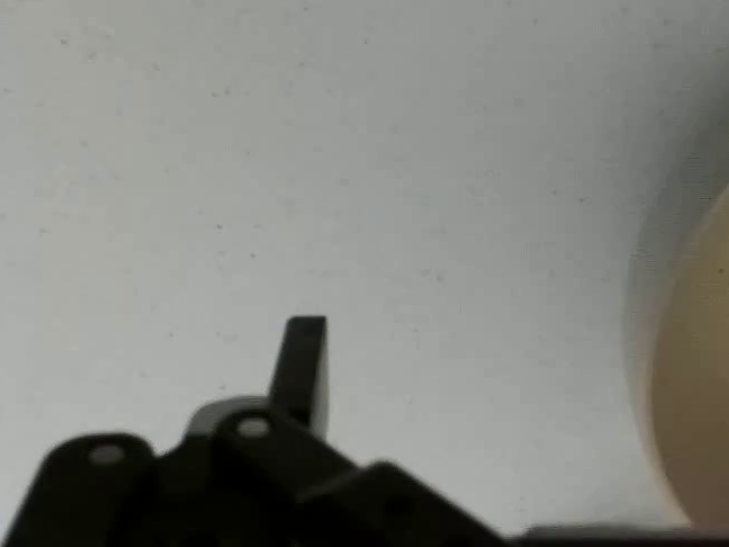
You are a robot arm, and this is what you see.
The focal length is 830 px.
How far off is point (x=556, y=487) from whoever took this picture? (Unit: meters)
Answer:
The camera sees point (x=556, y=487) at a depth of 0.285 m.
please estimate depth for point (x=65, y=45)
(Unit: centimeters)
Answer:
Relative to the camera, point (x=65, y=45) sits at a depth of 22.9 cm.
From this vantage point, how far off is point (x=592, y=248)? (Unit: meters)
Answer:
The range from the camera to point (x=592, y=248) is 0.254 m.
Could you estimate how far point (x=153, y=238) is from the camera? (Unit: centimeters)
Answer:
Looking through the camera, point (x=153, y=238) is about 24.9 cm away.
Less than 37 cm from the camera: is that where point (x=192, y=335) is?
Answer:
yes
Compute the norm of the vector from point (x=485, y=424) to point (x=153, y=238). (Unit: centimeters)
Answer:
A string stretched from point (x=485, y=424) to point (x=153, y=238) would measure 12.3 cm.
